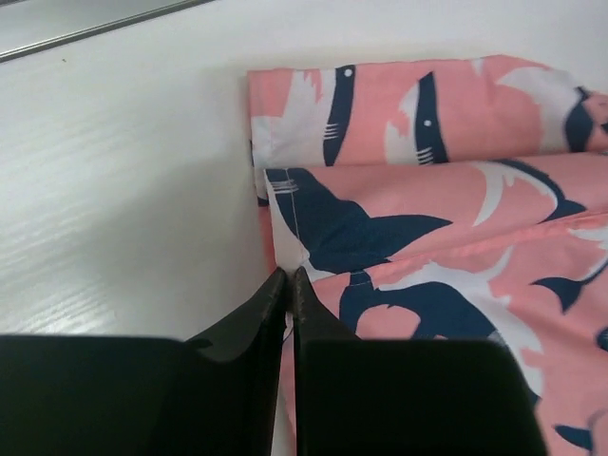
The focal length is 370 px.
What's the distance to the surface at (x=362, y=24) from the camera position? Reply in plain English.
Answer: That's 214 millimeters.
How do the surface at (x=436, y=218) and the surface at (x=585, y=304) compare, which is closer to the camera? Reply in plain English.
Answer: It looks like the surface at (x=436, y=218) is nearer.
Compute the depth of the surface at (x=23, y=200) in camera coordinates. Reply in plain English.
Answer: 158 millimeters or so.
For the log: distance between the surface at (x=585, y=304) and the surface at (x=443, y=288)? Reply in plain English.
Answer: Looks like 106 millimeters.
I want to know how far the surface at (x=266, y=412) is from the surface at (x=21, y=113). Reply in plain English.
Answer: My estimate is 165 millimeters.
